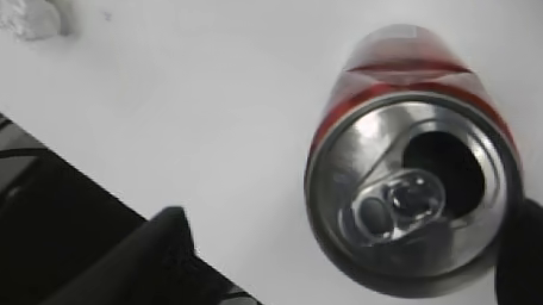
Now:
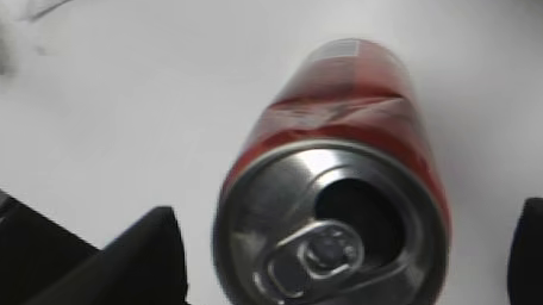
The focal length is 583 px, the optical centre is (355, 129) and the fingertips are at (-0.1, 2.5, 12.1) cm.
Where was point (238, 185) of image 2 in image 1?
[335, 131]
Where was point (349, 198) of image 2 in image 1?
[432, 152]
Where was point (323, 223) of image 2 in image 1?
[409, 171]
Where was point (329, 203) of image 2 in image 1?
[413, 155]
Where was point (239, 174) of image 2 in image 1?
[336, 121]
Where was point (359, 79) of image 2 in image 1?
[424, 54]
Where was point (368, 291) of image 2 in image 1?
[443, 240]
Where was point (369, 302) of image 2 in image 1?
[443, 250]
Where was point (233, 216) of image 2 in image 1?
[325, 161]
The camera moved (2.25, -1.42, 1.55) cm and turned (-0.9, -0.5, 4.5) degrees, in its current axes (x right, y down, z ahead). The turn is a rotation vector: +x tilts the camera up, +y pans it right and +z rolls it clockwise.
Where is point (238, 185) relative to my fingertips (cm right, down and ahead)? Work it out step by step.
Same point in image 1: (335, 131)
Lens distortion: small
Corrected for the turn = (335, 131) rotated by (0.9, 0.5, -4.5) degrees = (340, 123)
Parallax in x = 340 - 238 = 102 px
Pixels from centre = 340 - 355 = -15 px
Depth = (focal length * move right - pixels from centre * move ahead) / parallax = (583 * 2.25 - (-15) * 1.55) / 102 = (1311.75 - (-23.25)) / 102 = 1335 / 102 = 13.1 cm
Right of the camera = (x - centre x) * depth / focal length = (238 - 355) * 13.1 / 583 = -2.6 cm
Down from the camera = (y - centre y) * depth / focal length = (185 - 129) * 13.1 / 583 = 1.3 cm
From the fingertips = (right, down, depth) - fingertips = (-2.6, 1.3, 13.1) - (-0.1, 2.5, 12.1) = (-2.5, -1.2, 1.0) cm
Between the fingers? maybe
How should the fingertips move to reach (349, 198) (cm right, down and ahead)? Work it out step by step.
Same point in image 1: (432, 152)
Lens distortion: small
Corrected for the turn = (432, 152) rotated by (0.9, 0.5, -4.5) degrees = (438, 137)
Parallax in x = 438 - 349 = 89 px
Pixels from centre = 438 - 355 = 83 px
Depth = (focal length * move right - pixels from centre * move ahead) / parallax = (583 * 2.25 - 83 * 1.55) / 89 = (1311.75 - 128.65) / 89 = 1183.1 / 89 = 13.3 cm
Right of the camera = (x - centre x) * depth / focal length = (349 - 355) * 13.3 / 583 = -0.1 cm
Down from the camera = (y - centre y) * depth / focal length = (198 - 129) * 13.3 / 583 = 1.6 cm
From the fingertips = (right, down, depth) - fingertips = (-0.1, 1.6, 13.3) - (-0.1, 2.5, 12.1) = (0.0, -0.9, 1.2) cm
Between the fingers? maybe
